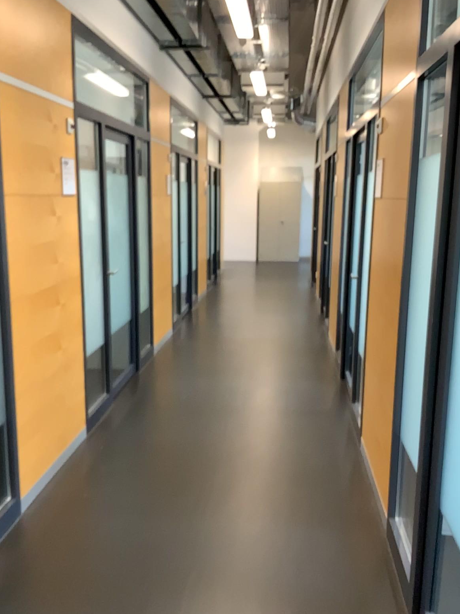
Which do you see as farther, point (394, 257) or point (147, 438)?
point (147, 438)

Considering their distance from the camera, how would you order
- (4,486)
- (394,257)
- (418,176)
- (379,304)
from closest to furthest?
(418,176)
(4,486)
(394,257)
(379,304)

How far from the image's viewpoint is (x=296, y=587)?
102 inches

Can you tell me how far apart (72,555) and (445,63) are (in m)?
2.52

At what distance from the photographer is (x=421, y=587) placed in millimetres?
2338

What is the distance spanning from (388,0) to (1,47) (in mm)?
2058

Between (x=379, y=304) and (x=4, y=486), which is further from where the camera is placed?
(x=379, y=304)

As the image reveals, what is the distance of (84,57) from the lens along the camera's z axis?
4.48 m

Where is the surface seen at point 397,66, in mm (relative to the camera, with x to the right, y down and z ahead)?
(895, -1284, 3442)

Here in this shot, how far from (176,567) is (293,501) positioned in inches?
32.3

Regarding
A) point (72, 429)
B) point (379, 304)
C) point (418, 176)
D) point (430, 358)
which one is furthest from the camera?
point (72, 429)

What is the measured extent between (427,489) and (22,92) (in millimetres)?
2535

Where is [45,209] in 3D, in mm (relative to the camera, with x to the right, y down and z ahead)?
(-989, -525, 3443)

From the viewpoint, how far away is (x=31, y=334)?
3307 mm

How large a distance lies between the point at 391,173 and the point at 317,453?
1736 mm

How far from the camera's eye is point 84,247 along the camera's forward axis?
170 inches

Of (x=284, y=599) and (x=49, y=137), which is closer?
(x=284, y=599)

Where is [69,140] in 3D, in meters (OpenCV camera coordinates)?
(-0.92, -0.96, 3.70)

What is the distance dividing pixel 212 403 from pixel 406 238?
2.37 meters

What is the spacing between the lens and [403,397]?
2769 millimetres

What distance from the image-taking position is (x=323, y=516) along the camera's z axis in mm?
3181

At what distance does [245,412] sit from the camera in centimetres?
469

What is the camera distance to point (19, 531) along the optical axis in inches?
119
